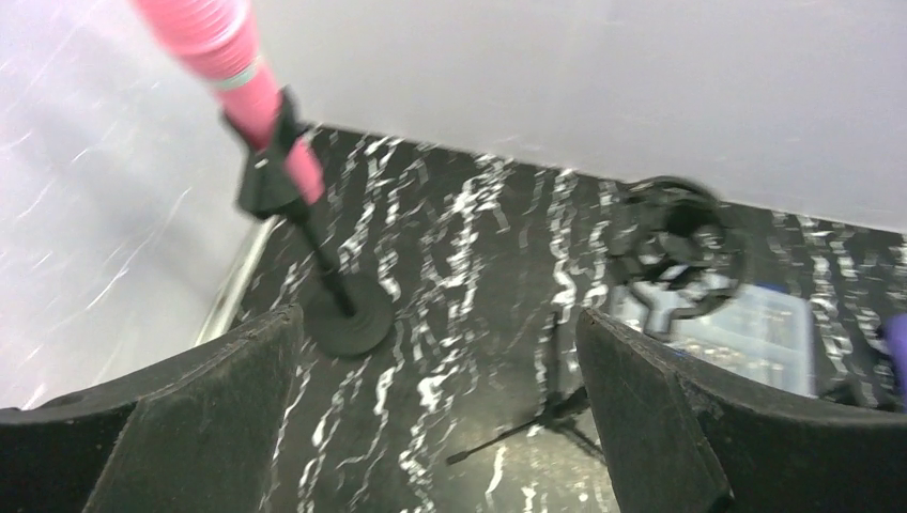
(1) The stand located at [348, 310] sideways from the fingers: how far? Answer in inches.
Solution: 4 in to the left, roughly.
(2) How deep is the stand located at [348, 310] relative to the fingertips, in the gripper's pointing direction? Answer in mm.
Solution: About 214 mm along the axis.
